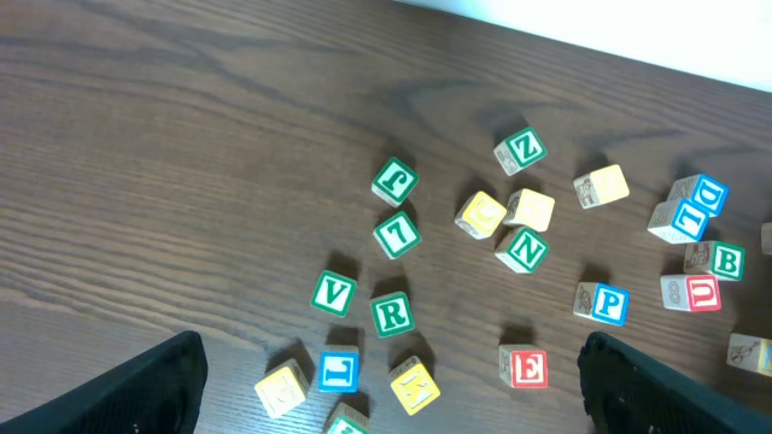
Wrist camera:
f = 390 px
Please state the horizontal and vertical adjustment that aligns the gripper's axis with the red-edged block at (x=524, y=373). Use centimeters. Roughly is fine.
The gripper should go 11 cm to the right and 18 cm down.
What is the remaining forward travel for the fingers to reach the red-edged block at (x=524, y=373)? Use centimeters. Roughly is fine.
I'd say 16 cm.
